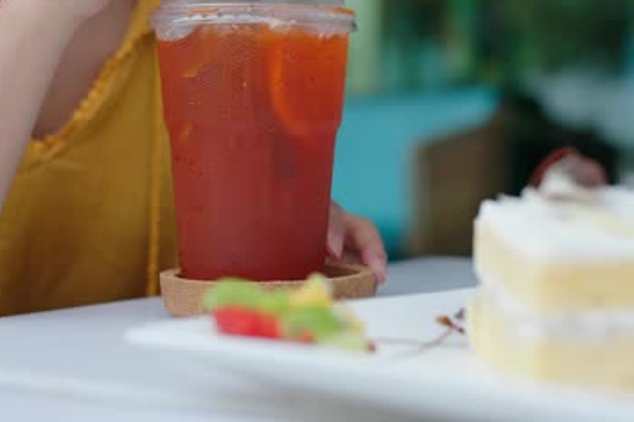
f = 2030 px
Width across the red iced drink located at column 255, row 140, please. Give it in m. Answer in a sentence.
I'd put it at 0.080m.
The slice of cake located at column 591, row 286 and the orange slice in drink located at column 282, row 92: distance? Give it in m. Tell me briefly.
Estimated: 0.283m.
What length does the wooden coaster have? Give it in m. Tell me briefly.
around 0.106m
